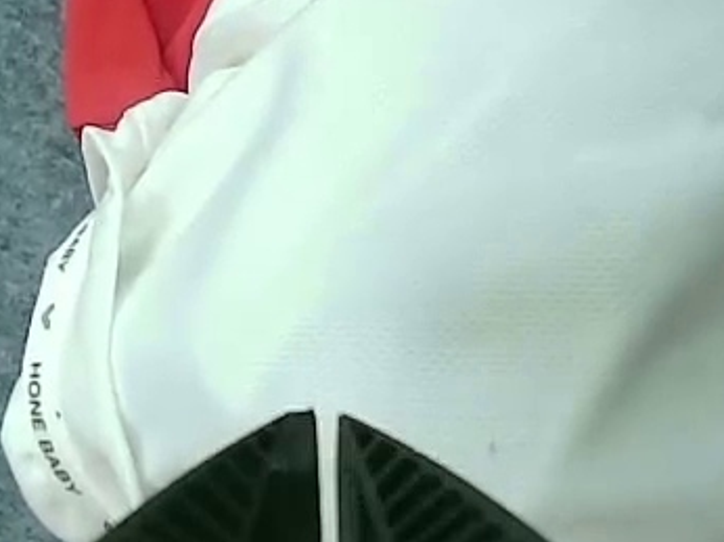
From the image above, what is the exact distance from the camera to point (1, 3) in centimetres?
24.8

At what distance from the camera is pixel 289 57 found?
17.7 centimetres

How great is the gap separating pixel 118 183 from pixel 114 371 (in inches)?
1.60

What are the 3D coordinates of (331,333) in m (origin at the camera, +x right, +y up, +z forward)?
(-0.005, -0.010, 0.152)

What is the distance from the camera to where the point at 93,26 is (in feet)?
0.75

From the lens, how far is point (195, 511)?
106mm

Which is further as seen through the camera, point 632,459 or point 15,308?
point 15,308

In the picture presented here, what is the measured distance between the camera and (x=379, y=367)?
0.15 m

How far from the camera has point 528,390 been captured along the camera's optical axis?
145mm

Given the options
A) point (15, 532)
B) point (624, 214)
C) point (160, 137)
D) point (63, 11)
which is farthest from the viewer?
point (15, 532)

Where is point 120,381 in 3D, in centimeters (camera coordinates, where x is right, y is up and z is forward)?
(-4.3, -2.0, 16.8)

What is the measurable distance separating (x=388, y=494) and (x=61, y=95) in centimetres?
17.7

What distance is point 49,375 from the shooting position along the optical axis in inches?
7.00

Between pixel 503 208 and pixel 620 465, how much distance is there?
0.04 m

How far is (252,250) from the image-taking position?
162 millimetres

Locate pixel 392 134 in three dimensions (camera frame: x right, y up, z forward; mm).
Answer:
(5, 23, 159)

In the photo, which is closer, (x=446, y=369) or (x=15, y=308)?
(x=446, y=369)

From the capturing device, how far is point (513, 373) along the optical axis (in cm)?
14.5

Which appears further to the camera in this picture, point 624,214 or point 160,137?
point 160,137

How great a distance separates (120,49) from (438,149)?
0.349ft

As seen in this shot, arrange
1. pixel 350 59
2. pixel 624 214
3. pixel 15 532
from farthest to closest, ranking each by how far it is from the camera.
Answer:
pixel 15 532
pixel 350 59
pixel 624 214

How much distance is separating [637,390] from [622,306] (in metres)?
0.01
